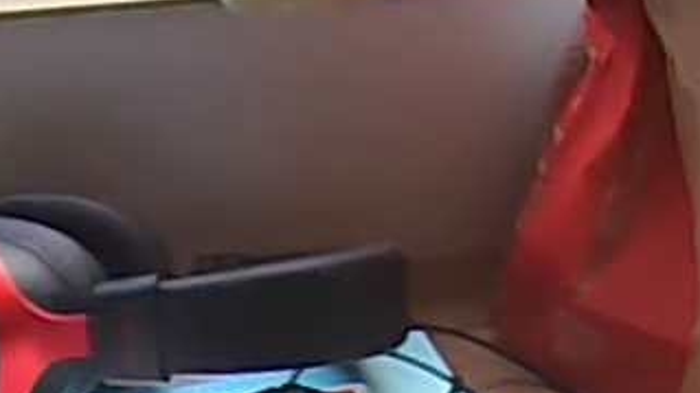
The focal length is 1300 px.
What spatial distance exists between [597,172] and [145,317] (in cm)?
22.3

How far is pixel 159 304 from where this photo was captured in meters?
0.449

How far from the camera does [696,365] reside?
56.3 cm

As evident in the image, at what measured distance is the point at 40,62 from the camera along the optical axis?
60.4 centimetres

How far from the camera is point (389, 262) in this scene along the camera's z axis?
0.516 metres

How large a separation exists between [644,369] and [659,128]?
0.345 ft

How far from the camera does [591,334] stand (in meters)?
0.586

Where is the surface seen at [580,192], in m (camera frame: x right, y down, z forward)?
(0.100, -0.002, 0.579)

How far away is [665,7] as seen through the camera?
53.3 cm

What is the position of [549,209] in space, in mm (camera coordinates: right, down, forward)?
(90, 5, 597)

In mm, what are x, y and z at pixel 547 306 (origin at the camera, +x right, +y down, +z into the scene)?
(89, 49, 603)

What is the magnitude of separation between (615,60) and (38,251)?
25.8 cm

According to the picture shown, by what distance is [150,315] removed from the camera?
447 mm

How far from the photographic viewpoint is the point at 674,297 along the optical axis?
555 millimetres

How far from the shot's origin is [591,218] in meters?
0.577
